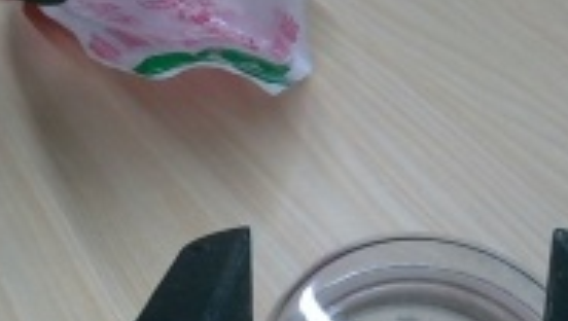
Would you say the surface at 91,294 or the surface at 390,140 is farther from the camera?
The surface at 390,140.

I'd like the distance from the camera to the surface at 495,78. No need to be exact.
35 cm.

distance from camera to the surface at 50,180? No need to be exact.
31 cm.

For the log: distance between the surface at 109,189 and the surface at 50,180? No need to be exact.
3 cm.

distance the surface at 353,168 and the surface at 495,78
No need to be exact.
10 cm.

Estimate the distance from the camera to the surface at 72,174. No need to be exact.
31 cm.

